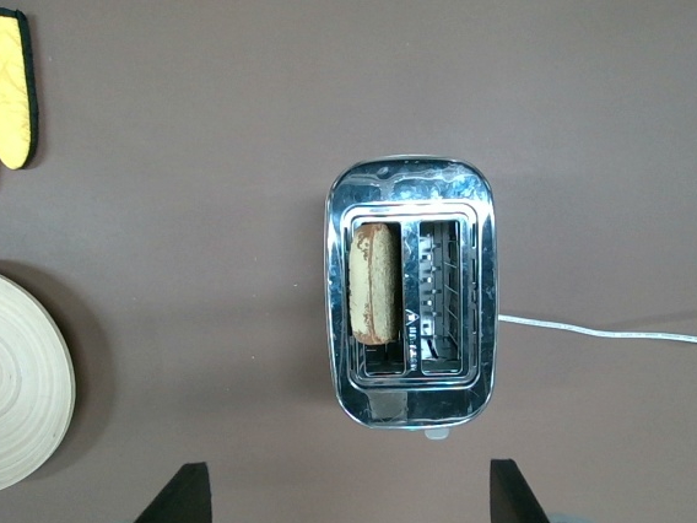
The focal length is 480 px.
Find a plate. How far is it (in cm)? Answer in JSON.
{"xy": [21, 381], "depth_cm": 59.9}
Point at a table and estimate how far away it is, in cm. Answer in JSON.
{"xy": [623, 405], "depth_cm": 61.9}
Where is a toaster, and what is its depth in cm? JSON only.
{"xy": [409, 400], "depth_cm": 43.3}
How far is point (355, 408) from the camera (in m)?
0.436
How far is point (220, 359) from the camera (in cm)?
61.8
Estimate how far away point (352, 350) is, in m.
0.429
